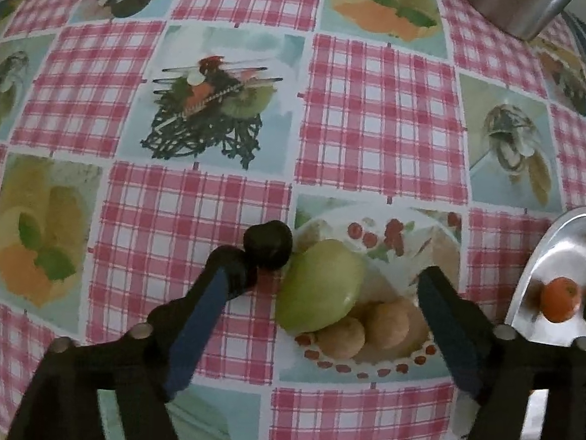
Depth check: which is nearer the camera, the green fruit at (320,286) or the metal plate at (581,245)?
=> The green fruit is in front.
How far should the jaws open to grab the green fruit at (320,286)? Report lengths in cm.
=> Just about 3.8 cm.
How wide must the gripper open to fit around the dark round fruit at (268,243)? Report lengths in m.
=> Approximately 0.026 m.
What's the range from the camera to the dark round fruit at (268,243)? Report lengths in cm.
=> Depth: 15.7 cm.
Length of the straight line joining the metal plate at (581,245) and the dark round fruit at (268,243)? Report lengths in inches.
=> It's about 10.7 in.
